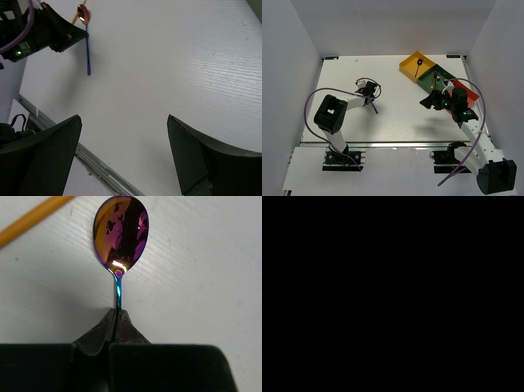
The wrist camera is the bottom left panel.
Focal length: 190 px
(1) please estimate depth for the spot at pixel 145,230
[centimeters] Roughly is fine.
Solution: 14 centimeters
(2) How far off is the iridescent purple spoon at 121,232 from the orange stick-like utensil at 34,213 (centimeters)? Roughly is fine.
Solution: 6 centimeters
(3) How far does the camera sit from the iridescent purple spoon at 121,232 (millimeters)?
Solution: 132 millimeters
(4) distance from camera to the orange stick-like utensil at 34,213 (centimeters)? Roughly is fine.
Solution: 12 centimeters
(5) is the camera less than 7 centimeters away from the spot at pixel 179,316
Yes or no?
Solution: no
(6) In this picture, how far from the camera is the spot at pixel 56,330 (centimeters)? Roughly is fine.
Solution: 14 centimeters
